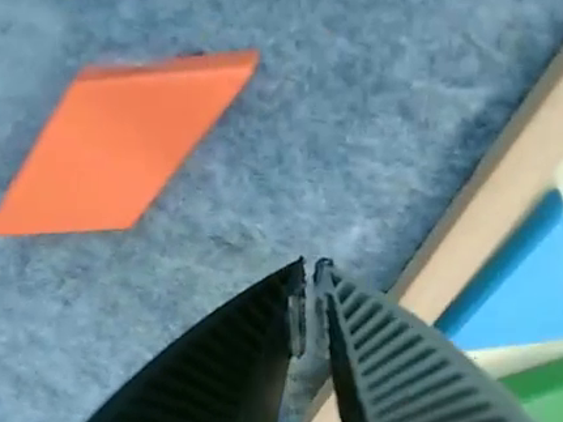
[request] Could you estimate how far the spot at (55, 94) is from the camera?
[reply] I'd say 5.0 inches.
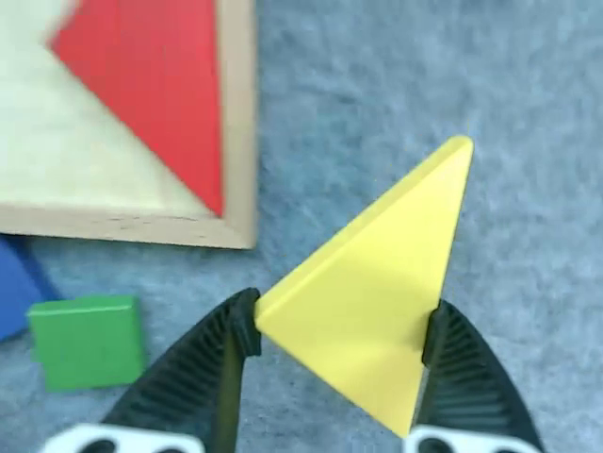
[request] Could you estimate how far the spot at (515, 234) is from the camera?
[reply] I'd say 5.4 inches.
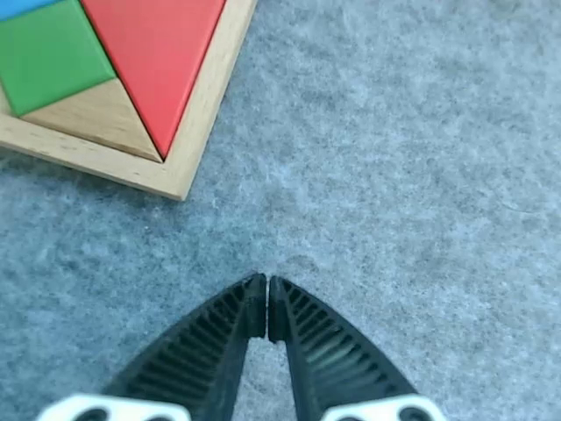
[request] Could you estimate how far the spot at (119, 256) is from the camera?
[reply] I'd say 5.3 inches.
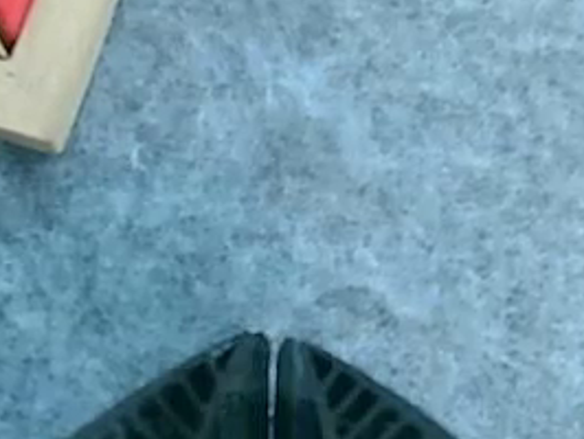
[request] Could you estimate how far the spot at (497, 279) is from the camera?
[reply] I'd say 5.8 inches.
